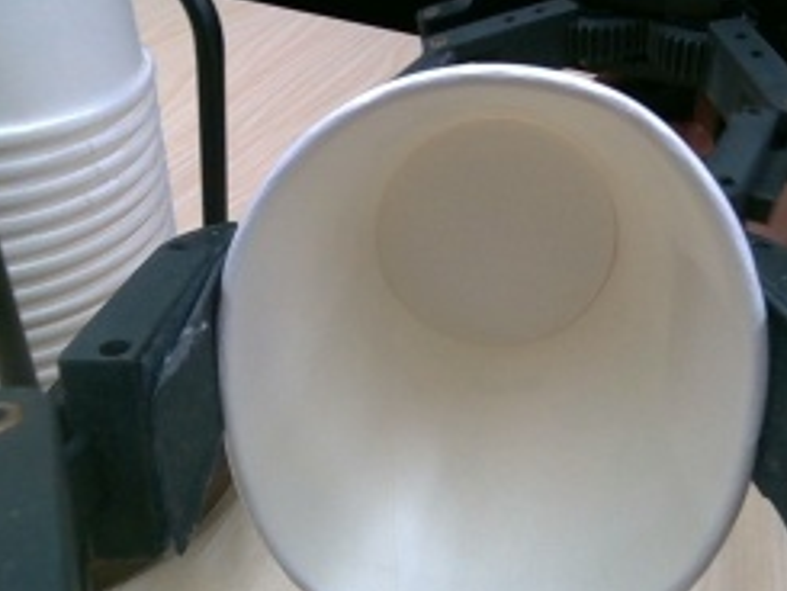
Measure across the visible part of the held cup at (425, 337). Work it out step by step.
Actual span ≈ 6.2 cm
Opposite edges: (223, 337), (766, 337)
Span in the image = 766 − 223 = 543 px
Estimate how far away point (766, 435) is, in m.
0.077
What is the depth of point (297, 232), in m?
0.091
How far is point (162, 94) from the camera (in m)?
0.411
